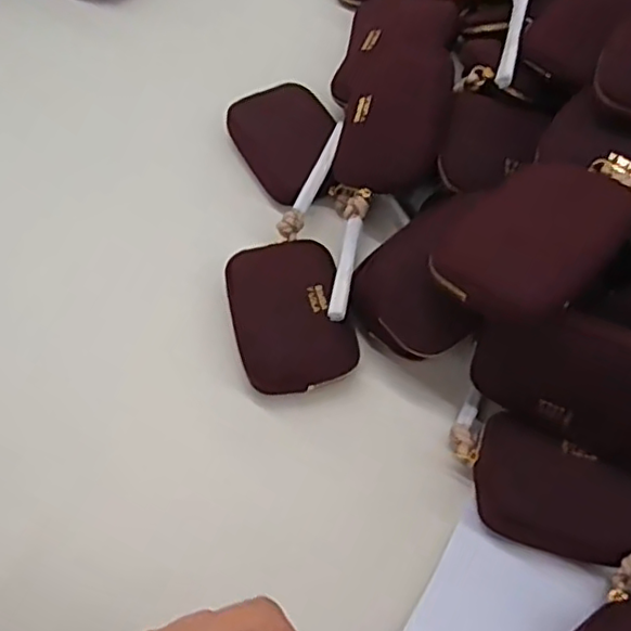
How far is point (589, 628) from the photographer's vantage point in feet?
1.283

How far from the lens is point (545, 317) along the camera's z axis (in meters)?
0.389

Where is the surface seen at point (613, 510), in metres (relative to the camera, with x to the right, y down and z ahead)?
(0.180, 0.118, 0.408)

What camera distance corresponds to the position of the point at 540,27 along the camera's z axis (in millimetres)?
517

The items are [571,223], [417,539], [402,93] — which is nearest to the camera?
[571,223]

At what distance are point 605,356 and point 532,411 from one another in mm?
62

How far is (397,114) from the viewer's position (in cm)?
50.0

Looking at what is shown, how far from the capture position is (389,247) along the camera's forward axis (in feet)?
1.564

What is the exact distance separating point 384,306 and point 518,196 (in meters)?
0.109

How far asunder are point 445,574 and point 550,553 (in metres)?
0.065

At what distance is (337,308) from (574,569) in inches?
8.64

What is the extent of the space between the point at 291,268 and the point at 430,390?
13.4 centimetres

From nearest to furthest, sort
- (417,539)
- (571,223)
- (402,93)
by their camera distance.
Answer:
(571,223) < (417,539) < (402,93)

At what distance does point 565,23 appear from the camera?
0.507 m

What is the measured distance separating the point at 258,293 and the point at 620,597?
0.295 metres

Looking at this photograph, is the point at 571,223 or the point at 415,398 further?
the point at 415,398

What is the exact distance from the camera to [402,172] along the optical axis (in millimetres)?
495

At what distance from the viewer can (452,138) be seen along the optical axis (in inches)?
19.75

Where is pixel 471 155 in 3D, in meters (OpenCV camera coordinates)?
(0.117, -0.120, 0.505)

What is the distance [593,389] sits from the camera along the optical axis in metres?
0.407

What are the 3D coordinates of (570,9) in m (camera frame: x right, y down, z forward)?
(0.192, -0.230, 0.507)

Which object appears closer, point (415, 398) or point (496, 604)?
point (496, 604)
